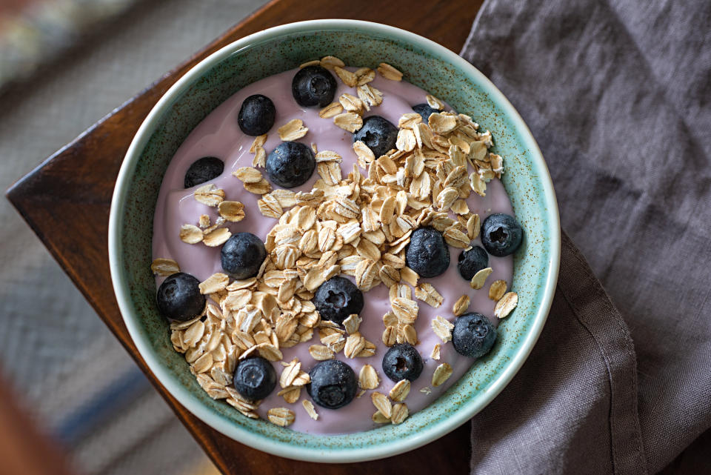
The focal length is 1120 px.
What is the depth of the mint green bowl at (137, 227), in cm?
37.3
